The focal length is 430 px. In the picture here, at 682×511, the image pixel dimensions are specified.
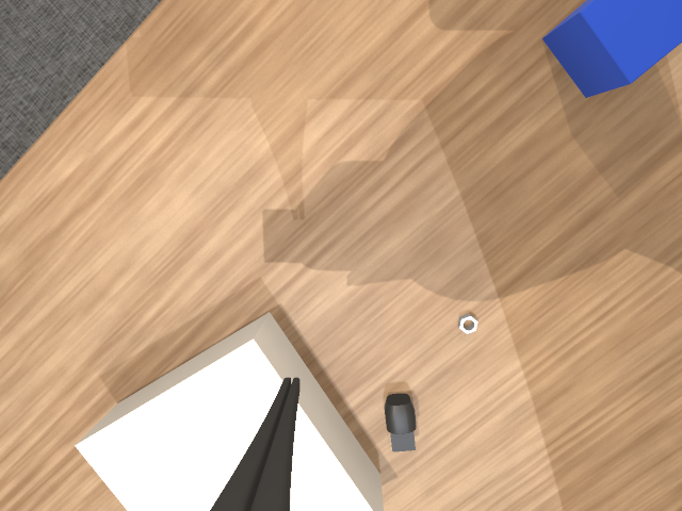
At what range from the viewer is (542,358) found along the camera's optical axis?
25.3cm

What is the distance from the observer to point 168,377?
0.813 ft

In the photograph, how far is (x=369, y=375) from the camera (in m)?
0.259

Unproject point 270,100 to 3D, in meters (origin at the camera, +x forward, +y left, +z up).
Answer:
(0.230, 0.038, 0.083)

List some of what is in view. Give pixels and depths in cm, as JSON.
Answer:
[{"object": "nut", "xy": [471, 327], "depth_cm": 24.8}, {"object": "block", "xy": [615, 40], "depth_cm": 18.4}, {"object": "box", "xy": [215, 425], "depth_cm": 22.1}, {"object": "plug", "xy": [401, 422], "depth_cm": 24.6}]

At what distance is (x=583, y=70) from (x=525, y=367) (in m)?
0.163

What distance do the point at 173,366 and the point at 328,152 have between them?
15.9cm

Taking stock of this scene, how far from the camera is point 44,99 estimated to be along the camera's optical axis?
109.5 centimetres

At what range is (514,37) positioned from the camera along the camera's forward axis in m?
0.220

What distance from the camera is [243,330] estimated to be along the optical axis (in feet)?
0.808

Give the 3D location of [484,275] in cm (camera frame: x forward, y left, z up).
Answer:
(24.5, -8.1, -1.1)

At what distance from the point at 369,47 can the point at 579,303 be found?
184 mm

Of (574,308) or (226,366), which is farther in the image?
(574,308)

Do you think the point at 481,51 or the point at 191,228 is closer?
the point at 481,51

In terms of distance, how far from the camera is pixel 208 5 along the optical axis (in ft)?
0.728

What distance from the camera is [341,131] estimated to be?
9.13 inches

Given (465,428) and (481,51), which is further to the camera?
(465,428)

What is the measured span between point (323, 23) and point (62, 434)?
0.292 m
